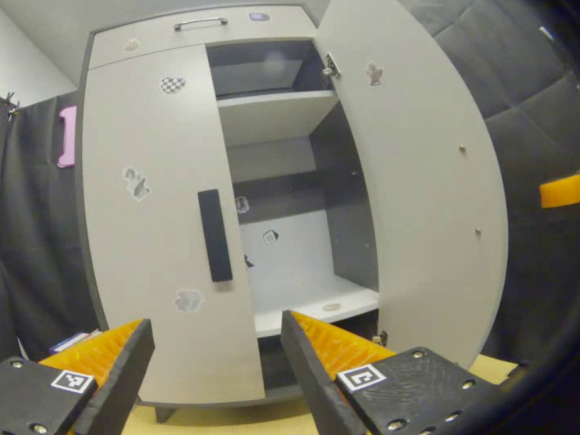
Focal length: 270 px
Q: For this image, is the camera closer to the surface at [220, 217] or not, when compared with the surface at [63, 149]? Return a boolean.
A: True
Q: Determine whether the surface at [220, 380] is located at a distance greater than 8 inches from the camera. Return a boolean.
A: True
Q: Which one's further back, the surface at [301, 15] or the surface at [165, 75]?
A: surface at [301, 15]
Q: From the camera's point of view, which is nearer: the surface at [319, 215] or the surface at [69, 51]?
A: surface at [319, 215]
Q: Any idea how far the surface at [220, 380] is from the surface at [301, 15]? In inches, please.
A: 34.4
